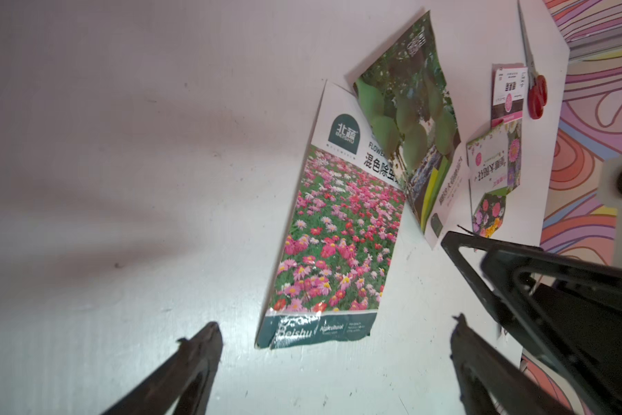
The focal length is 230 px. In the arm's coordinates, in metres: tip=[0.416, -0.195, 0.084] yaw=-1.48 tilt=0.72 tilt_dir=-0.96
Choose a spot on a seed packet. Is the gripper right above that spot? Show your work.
Seed packet: at (332, 268)
Going straight down, the gripper lands at: (269, 277)
Gap right in the image ≈ 0.050 m
Gap up in the image ≈ -0.007 m (as if seen from straight overhead; perspective puts the point's pixel above the landing spot)
Image right, in the arm's axes = (cos(yaw), sin(yaw)) = (cos(-1.48), sin(-1.48)) = (0.091, -0.996)
Image up, in the arm's axes = (-sin(yaw), cos(yaw)) = (0.996, 0.091)
Move = gap right × image right + gap up × image up = 0.050 × (0.091, -0.996) + (-0.007) × (0.996, 0.091) = (-0.002, -0.050) m
Target = tip + move = (0.416, -0.195) + (-0.002, -0.050) = (0.414, -0.245) m
Distance to move = √((-0.002)² + (-0.050)²) = 0.050 m
Lined up (within 0.02 m)? 0.050 ≥ 0.02, so no
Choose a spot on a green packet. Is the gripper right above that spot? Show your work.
Green packet: at (402, 91)
Going straight down, the gripper lands at: (269, 277)
Gap right in the image ≈ 0.119 m
Gap up in the image ≈ 0.125 m
Image right, in the arm's axes = (cos(yaw), sin(yaw)) = (cos(-1.48), sin(-1.48)) = (0.091, -0.996)
Image up, in the arm's axes = (-sin(yaw), cos(yaw)) = (0.996, 0.091)
Move = gap right × image right + gap up × image up = 0.119 × (0.091, -0.996) + 0.125 × (0.996, 0.091) = (0.135, -0.107) m
Target = tip + move = (0.416, -0.195) + (0.135, -0.107) = (0.551, -0.302) m
Distance to move = √(0.135² + (-0.107)²) = 0.172 m
Lined up (within 0.02 m)? 0.172 ≥ 0.02, so no
